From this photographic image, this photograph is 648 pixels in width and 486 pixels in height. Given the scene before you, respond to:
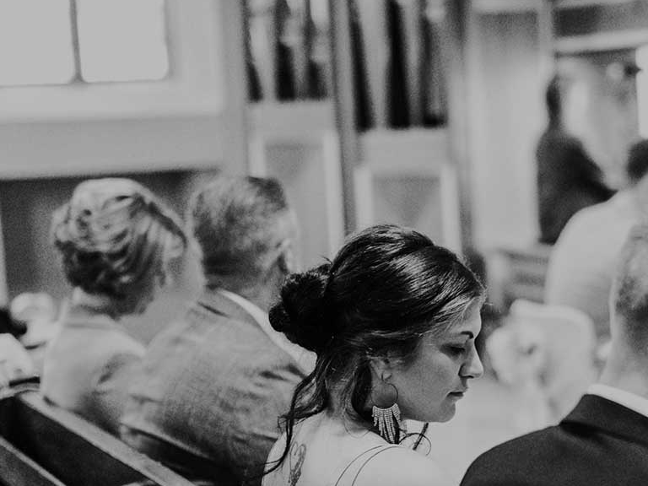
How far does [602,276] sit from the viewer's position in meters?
5.05

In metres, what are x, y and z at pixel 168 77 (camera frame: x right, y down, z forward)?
(-1.16, -1.25, 11.79)

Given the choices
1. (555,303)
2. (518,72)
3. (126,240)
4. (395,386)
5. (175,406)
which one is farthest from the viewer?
(518,72)

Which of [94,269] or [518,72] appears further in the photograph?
[518,72]

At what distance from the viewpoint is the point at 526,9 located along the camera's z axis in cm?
1041

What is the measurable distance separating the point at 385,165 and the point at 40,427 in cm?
739

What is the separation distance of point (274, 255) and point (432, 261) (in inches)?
37.5

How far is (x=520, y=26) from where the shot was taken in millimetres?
10437

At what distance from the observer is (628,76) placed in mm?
9002

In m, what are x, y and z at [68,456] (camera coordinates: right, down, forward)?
(-0.57, 0.48, 3.46)

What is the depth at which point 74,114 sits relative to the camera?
11.4 meters

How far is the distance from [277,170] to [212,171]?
1057 millimetres

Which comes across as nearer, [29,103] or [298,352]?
[298,352]

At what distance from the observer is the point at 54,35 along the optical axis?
38.1 feet

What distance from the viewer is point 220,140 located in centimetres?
1148

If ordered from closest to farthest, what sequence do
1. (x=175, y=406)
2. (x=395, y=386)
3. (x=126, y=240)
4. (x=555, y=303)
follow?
(x=395, y=386)
(x=175, y=406)
(x=126, y=240)
(x=555, y=303)

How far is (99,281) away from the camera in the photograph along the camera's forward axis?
370cm

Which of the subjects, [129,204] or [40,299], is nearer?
[129,204]

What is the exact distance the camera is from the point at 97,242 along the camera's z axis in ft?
12.0

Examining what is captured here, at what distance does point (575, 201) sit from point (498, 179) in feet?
4.61

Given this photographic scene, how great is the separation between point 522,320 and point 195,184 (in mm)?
6786

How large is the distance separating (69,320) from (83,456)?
0.59m

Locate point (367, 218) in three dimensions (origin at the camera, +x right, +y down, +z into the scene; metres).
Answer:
(0.32, -0.18, 11.21)
